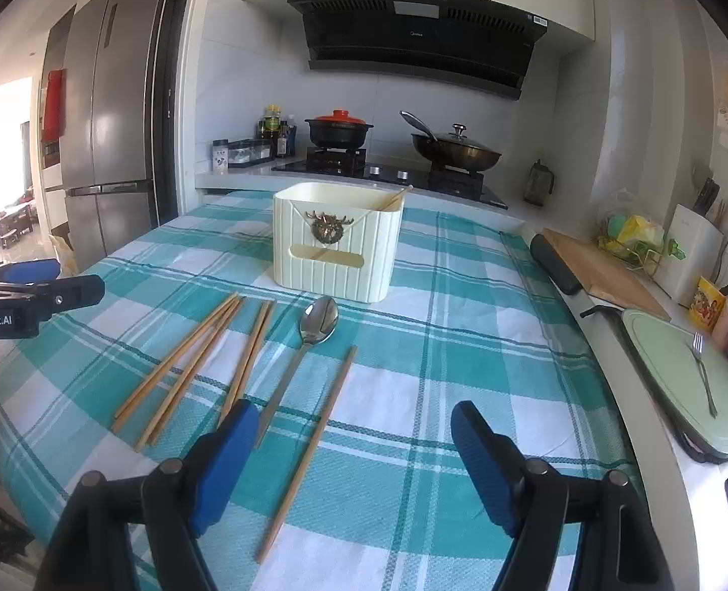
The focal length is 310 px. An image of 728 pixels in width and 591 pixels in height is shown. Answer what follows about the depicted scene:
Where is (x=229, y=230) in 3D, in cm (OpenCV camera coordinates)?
(-27.5, -13.7, 58.9)

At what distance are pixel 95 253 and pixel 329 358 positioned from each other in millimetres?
1548

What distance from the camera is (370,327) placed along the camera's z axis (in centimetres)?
36.4

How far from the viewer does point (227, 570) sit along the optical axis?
0.395ft

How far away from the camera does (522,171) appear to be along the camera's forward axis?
3.848 feet

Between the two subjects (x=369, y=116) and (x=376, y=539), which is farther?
(x=369, y=116)

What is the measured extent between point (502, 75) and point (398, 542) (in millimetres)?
1398

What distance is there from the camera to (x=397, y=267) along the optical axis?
0.51 meters

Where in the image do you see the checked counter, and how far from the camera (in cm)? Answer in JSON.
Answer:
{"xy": [459, 333], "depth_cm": 37.5}

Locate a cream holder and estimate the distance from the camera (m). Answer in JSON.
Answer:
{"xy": [337, 242], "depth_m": 0.372}

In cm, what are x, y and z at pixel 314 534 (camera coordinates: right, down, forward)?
(-3.1, 15.6, 15.7)

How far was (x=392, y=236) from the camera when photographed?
14.60 inches

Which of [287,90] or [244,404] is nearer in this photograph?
[244,404]

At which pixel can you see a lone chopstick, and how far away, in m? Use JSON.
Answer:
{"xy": [308, 453], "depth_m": 0.210}

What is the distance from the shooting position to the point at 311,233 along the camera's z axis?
0.37 metres

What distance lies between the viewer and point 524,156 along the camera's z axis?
44.80 inches

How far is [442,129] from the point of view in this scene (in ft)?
3.88

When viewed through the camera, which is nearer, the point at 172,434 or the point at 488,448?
the point at 488,448

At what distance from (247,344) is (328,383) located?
9.8 cm

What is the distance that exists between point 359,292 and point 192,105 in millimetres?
879

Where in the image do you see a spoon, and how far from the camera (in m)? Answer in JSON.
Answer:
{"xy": [308, 343], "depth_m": 0.326}
